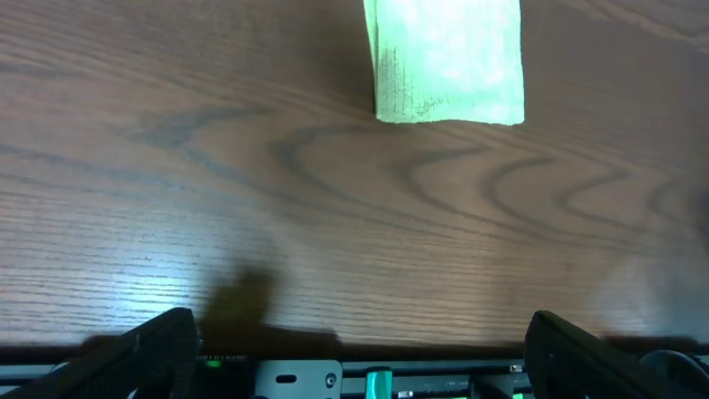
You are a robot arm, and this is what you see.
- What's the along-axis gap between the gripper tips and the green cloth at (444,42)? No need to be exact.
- ~30 centimeters
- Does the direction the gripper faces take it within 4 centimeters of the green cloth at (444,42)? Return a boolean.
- false
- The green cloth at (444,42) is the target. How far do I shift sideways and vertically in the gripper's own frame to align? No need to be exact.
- right 8 centimeters, up 6 centimeters
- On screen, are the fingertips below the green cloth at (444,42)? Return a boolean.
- true
